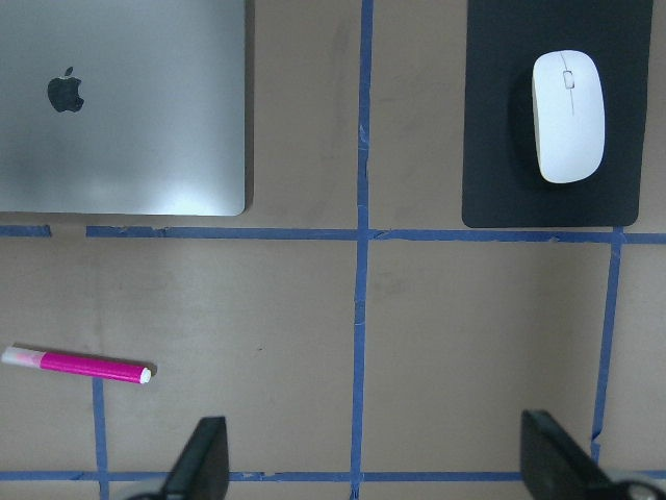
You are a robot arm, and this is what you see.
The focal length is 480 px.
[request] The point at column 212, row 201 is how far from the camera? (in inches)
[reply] 16.7 inches
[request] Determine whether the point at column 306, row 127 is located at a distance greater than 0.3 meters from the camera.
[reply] yes
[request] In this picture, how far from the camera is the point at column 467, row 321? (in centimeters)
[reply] 45.6 centimeters
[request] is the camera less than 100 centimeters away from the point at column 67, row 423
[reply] yes
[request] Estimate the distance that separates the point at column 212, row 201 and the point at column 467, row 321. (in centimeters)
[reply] 25.8 centimeters
